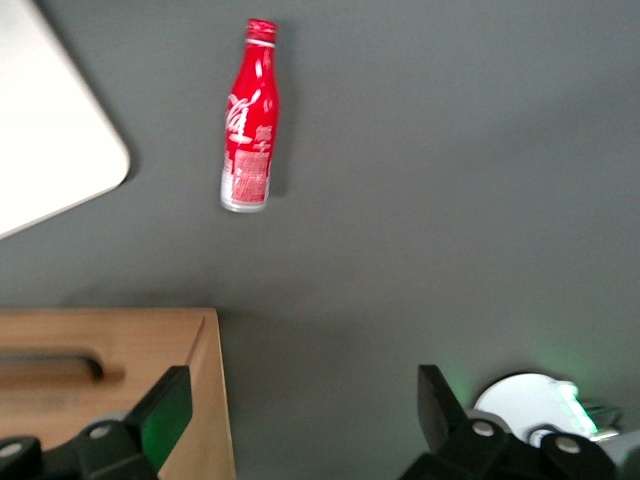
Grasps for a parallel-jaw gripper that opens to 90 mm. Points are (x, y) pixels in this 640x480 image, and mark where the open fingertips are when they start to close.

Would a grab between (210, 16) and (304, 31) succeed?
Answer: No

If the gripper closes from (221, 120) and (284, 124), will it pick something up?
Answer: Yes

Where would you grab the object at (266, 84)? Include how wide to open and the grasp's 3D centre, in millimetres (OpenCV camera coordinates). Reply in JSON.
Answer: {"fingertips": [[217, 115], [287, 127]], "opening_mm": 68, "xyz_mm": [-70, -117, 380]}

